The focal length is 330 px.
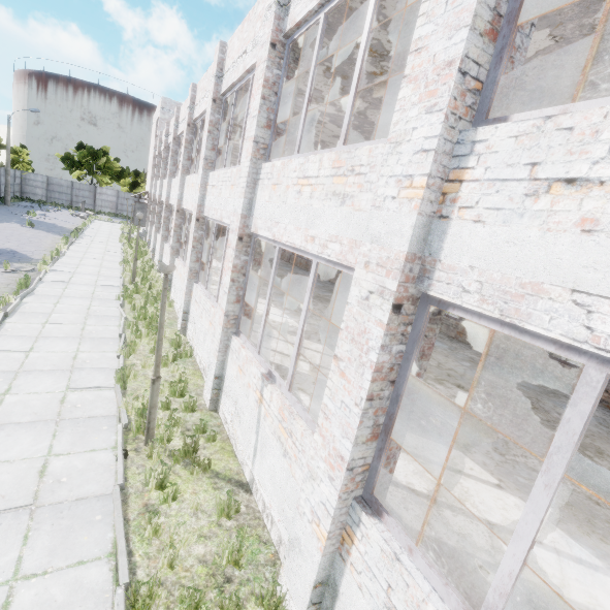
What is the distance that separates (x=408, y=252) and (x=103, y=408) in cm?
689

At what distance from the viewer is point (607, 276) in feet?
5.92

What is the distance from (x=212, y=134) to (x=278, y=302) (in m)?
6.47

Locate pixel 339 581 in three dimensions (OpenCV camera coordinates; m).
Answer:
(0.35, 2.87, 3.52)

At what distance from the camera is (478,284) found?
2.41 meters

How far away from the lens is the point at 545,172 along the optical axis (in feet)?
6.83

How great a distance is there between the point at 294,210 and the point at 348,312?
2270 mm

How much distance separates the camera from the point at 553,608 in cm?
355

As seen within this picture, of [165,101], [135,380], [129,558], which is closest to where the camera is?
[129,558]

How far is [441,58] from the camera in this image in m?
2.56

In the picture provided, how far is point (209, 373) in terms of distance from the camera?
7.66 meters

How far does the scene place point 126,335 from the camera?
10197 mm

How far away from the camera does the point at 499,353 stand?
40.9 ft

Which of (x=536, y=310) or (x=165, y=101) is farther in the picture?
(x=165, y=101)

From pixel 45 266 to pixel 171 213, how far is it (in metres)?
6.50

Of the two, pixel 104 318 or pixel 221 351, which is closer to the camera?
pixel 221 351

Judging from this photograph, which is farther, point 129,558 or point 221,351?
point 221,351

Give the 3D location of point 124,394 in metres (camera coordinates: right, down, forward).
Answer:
(-4.04, 2.00, 7.32)

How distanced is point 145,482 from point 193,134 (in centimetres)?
1306

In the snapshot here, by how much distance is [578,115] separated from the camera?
1.95 meters

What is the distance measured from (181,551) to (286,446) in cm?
189

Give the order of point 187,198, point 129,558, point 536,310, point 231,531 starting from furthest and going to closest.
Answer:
point 187,198 → point 231,531 → point 129,558 → point 536,310

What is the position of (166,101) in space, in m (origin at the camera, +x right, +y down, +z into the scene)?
(-11.90, -17.51, 27.64)
